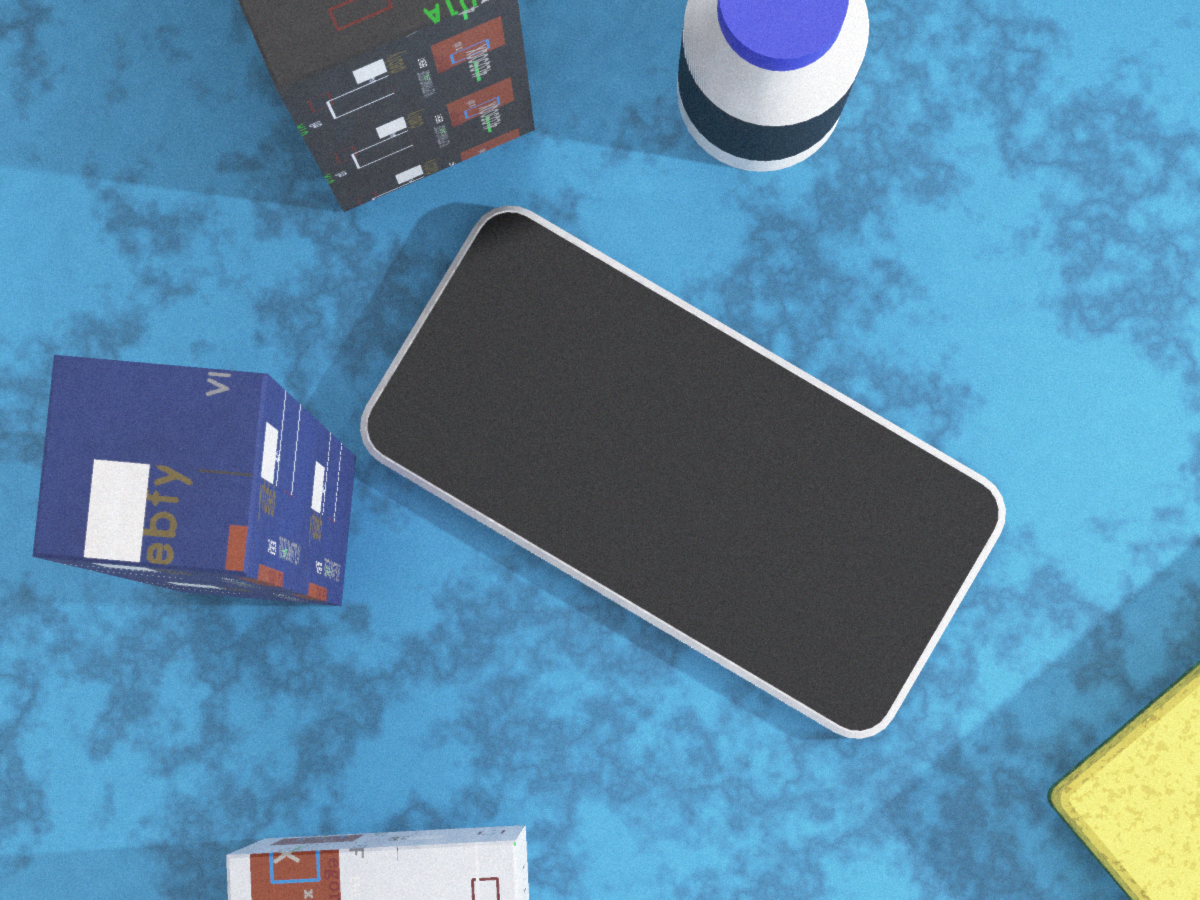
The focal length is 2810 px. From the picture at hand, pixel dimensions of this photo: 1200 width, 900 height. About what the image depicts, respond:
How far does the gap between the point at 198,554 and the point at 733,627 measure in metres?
0.217

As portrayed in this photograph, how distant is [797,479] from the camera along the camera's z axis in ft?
2.390

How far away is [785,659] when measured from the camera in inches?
28.53

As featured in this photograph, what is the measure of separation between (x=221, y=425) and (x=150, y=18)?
23.7 cm

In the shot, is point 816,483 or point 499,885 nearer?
point 499,885

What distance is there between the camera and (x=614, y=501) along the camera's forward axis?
28.67 inches

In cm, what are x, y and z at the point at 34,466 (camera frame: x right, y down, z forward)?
(-14.8, 0.4, 73.8)

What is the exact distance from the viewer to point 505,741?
731 millimetres

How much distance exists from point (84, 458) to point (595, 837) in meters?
0.232

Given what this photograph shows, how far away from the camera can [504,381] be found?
2.398 feet

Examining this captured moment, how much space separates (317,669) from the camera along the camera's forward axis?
2.405ft

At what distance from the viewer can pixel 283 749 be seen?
0.731m

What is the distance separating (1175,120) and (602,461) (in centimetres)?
17.7

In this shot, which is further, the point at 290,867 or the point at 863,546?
the point at 863,546

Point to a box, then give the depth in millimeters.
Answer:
[192, 482], 543 millimeters

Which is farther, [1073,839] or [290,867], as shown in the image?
[1073,839]

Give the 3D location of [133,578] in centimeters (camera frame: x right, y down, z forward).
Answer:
(-10.6, 2.9, 63.9)

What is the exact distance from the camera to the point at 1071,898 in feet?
2.386
